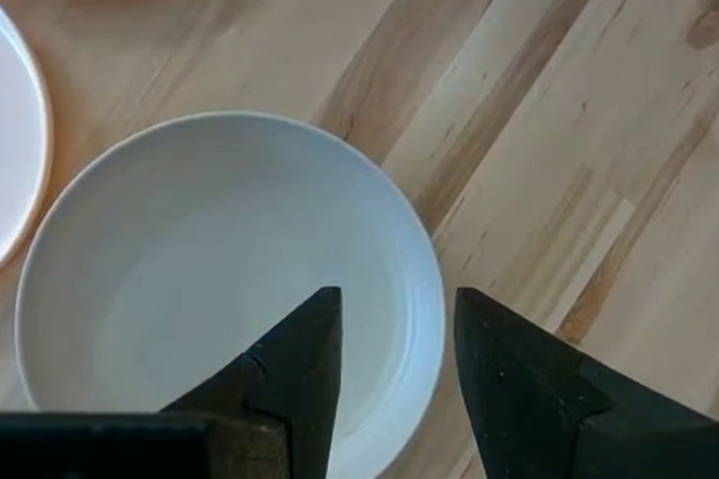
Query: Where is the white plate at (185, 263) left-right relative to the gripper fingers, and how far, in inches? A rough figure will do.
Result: That's 4 inches left.
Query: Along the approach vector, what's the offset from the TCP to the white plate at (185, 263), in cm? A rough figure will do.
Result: 15 centimeters along the approach axis.
